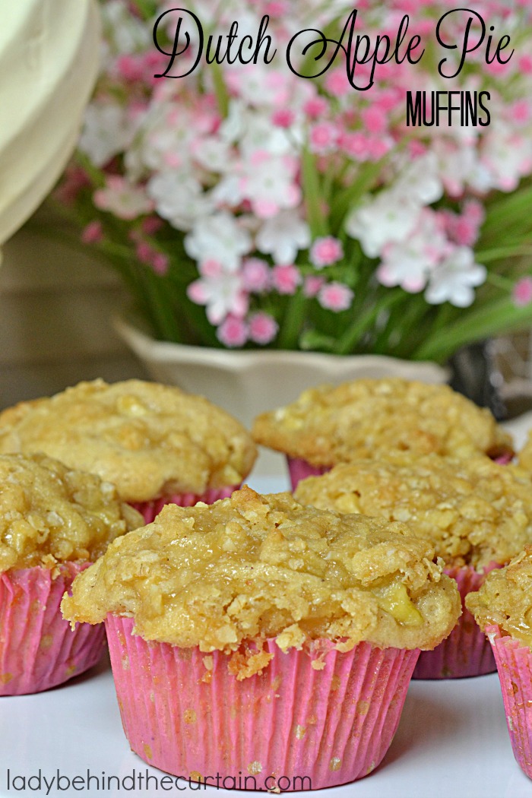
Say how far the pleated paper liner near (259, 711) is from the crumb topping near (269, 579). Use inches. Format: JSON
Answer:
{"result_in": 1.2}
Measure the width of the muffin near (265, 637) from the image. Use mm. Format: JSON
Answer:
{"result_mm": 87}
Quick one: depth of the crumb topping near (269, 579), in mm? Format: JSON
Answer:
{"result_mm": 342}
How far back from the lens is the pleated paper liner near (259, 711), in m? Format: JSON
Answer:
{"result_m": 0.347}
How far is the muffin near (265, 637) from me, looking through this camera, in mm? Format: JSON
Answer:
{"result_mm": 340}
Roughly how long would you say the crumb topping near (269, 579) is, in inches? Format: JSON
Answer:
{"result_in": 3.3}
